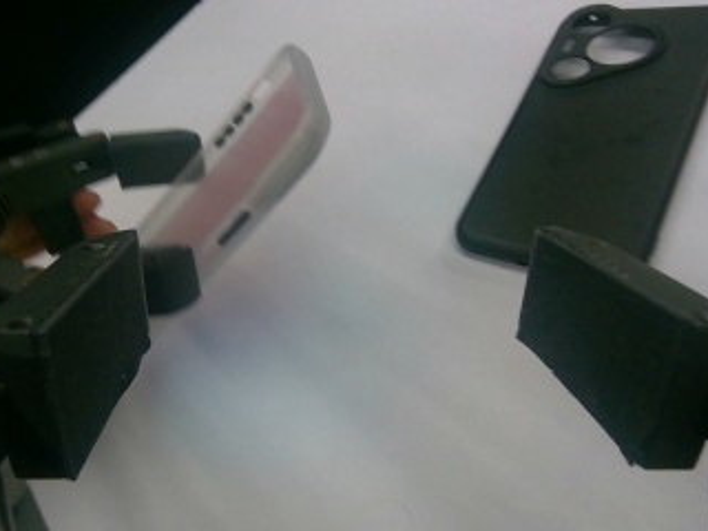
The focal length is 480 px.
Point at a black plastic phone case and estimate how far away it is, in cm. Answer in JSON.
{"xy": [585, 162], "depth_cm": 21.7}
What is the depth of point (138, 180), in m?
0.213
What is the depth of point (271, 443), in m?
0.216
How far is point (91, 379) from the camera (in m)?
0.075
